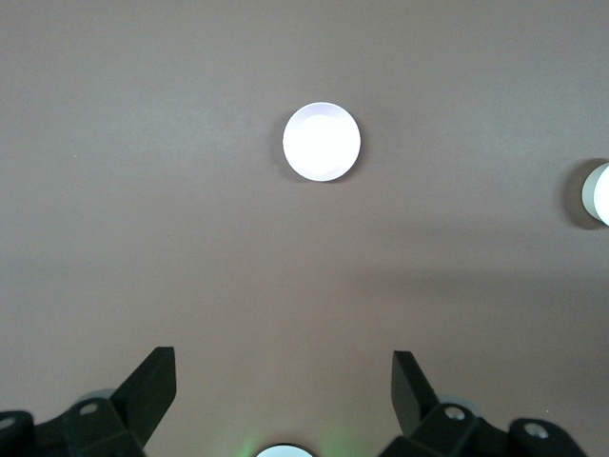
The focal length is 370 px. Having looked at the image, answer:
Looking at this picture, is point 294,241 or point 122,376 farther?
point 122,376

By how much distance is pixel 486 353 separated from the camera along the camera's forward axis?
0.658 m

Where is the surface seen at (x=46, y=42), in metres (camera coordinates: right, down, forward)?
(-0.433, -0.315, 0.607)

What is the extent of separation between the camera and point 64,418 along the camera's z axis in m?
0.103

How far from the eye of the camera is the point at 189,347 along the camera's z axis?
683 millimetres

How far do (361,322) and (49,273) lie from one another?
57.7 cm

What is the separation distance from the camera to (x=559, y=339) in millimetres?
647

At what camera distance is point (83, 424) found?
99 mm

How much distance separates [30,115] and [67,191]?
13.9 cm

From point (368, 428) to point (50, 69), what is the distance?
2.787 ft

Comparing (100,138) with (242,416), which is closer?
(100,138)

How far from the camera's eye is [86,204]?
0.648m

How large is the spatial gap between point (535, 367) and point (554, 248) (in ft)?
0.710

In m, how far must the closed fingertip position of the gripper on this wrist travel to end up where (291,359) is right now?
0.542

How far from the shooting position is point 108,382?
702 millimetres

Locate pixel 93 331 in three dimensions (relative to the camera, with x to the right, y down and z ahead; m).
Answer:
(-0.401, 0.186, 0.686)

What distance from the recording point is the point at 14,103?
0.625m

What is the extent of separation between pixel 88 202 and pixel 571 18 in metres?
0.847

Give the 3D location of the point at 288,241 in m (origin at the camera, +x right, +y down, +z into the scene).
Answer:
(-0.033, 0.015, 0.644)

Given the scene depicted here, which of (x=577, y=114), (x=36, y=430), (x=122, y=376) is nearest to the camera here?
(x=36, y=430)

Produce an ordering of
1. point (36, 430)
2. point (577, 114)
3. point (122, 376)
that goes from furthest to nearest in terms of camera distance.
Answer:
point (122, 376), point (577, 114), point (36, 430)

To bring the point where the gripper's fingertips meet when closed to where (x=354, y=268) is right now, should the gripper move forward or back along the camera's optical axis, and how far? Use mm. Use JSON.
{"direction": "forward", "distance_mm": 482}

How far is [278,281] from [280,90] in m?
0.323

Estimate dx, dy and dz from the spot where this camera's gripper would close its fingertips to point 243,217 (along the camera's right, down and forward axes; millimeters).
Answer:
(-101, -88, 477)

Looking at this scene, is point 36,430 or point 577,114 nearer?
point 36,430

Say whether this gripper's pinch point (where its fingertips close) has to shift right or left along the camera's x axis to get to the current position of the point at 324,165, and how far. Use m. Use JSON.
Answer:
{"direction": "right", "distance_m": 0.039}

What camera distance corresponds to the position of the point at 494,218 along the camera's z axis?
62.2 centimetres
